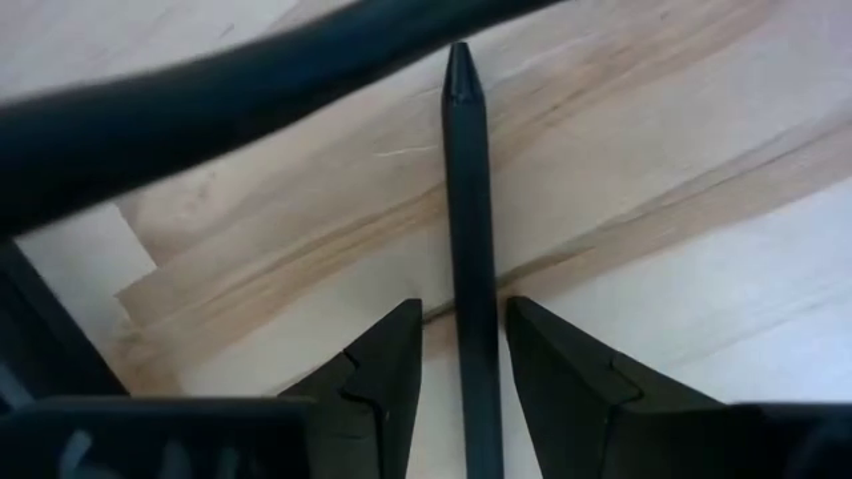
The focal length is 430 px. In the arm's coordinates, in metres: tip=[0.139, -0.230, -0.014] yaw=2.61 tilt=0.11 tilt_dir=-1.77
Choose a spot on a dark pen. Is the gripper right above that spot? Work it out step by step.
Dark pen: at (466, 240)
Going straight down, the gripper lands at: (468, 318)
Error right in the picture ~ -0.002 m
Error up in the picture ~ 0.022 m
Picture right, in the arm's axes = (cos(yaw), sin(yaw)) = (cos(2.61), sin(2.61)) = (-0.862, 0.507)
Picture up, in the arm's axes = (-sin(yaw), cos(yaw)) = (-0.507, -0.862)
Move = error right * picture right + error up * picture up = -0.002 * (-0.862, 0.507) + 0.022 * (-0.507, -0.862) = (-0.009, -0.020) m
Goal = tip + move = (0.139, -0.230) + (-0.009, -0.020) = (0.130, -0.250) m
Distance to move = sqrt((-0.009)**2 + (-0.020)**2) = 0.022 m
Lined up (within 0.02 m)? 0.022 >= 0.02, so no
